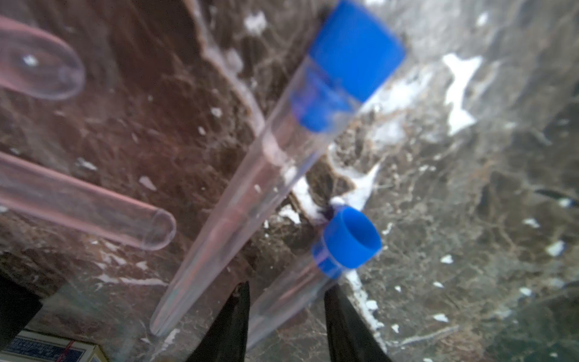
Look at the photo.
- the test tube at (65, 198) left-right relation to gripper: left
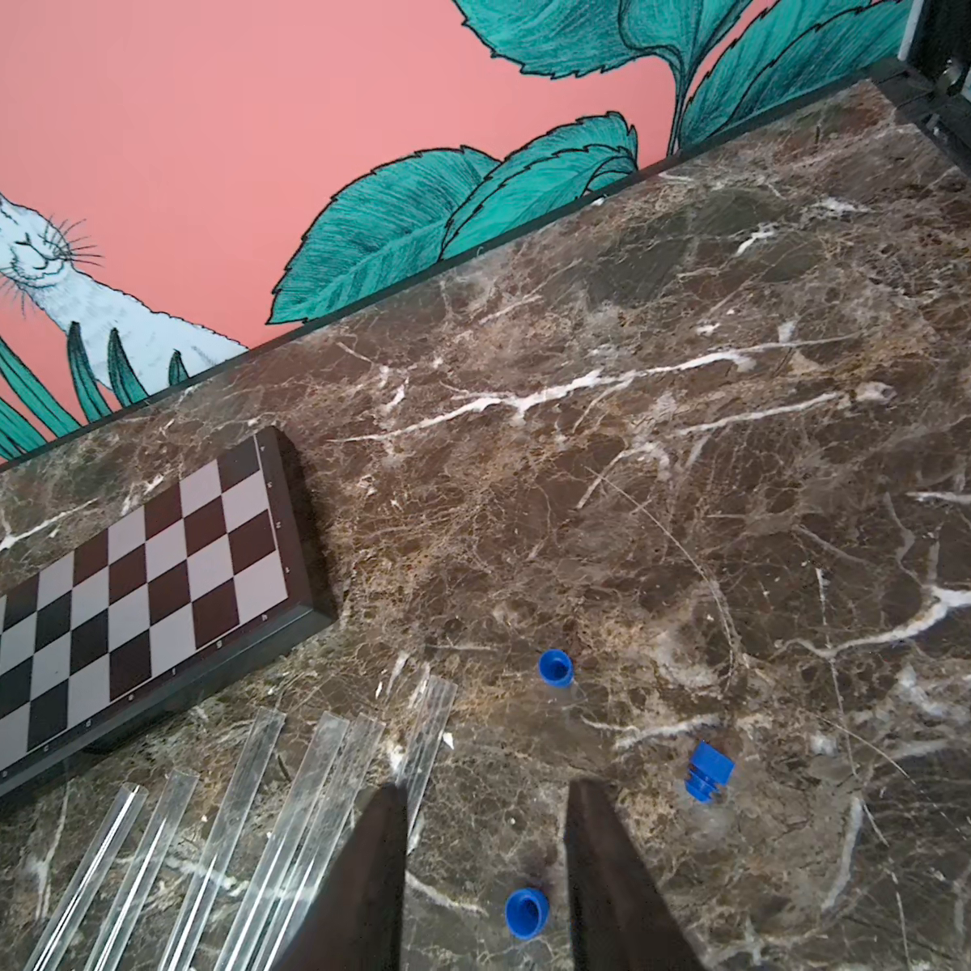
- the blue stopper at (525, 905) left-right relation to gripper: right
